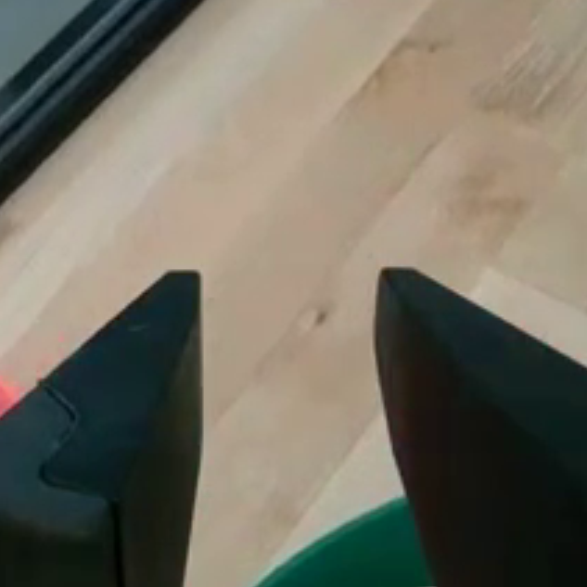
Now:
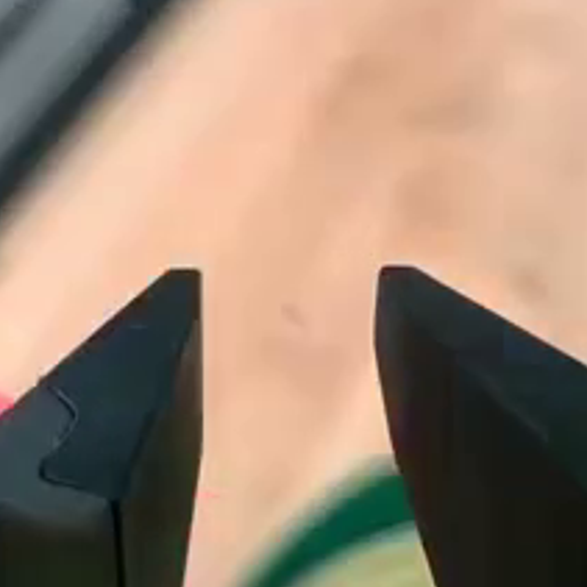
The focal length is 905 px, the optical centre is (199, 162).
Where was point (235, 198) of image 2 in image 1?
[280, 180]
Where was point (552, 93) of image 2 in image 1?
out of view
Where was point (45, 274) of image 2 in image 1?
[68, 247]
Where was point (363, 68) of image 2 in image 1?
[437, 46]
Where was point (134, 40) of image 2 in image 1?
[189, 5]
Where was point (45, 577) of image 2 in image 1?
on the gripper
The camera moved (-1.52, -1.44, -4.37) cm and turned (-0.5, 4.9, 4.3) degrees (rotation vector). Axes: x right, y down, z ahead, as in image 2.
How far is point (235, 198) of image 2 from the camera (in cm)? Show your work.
In image 1: (280, 180)
Lens distortion: small
With the camera's turn undone = (280, 180) rotated by (0.5, -4.9, -4.3) degrees = (203, 169)
Shift in x = 203 - 235 = -32 px
Pixels from centre = 203 - 199 = 4 px
Depth = (focal length × move right - pixels from centre × move ahead) / shift = (905 × (-1.52) - 4 × (-4.37)) / (-32) = (-1375.6 - (-17.48)) / (-32) = -1358.12 / (-32) = 42.4 cm
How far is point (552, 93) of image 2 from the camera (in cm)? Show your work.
In image 1: out of view, so can't triangulate
Depth ≈ 41.0 cm
